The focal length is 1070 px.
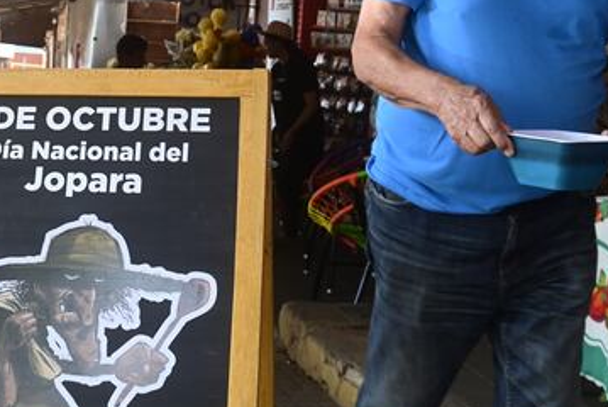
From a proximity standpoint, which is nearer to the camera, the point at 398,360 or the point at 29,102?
the point at 29,102

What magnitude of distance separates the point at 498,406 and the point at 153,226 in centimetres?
104

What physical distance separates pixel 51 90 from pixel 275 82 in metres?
6.37

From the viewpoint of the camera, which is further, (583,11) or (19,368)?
(583,11)

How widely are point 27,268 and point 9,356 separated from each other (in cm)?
18

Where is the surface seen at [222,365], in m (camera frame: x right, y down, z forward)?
(-0.16, 0.31, 2.04)

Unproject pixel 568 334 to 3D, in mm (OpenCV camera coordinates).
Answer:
(597, 297, 2519)

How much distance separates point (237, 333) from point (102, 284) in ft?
0.96

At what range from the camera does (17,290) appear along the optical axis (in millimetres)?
2093

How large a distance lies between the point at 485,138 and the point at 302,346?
3167 mm

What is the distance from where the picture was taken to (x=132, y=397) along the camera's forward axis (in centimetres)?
204

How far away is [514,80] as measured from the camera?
2.41m

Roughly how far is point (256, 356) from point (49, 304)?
426 mm

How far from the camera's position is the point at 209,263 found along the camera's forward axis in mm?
2086

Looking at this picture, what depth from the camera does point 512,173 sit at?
2429 mm

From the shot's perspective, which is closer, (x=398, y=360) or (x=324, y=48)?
(x=398, y=360)

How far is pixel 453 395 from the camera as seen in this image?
438cm

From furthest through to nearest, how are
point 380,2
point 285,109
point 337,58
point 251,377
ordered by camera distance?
point 337,58 > point 285,109 > point 380,2 > point 251,377

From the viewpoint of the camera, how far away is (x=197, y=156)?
214 centimetres

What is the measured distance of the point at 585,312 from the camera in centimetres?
256

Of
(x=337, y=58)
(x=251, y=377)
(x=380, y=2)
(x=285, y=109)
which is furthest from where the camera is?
(x=337, y=58)

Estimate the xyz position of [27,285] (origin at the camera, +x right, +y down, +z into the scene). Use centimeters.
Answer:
(-55, 17, 210)

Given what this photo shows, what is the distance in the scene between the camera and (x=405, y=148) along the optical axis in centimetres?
253
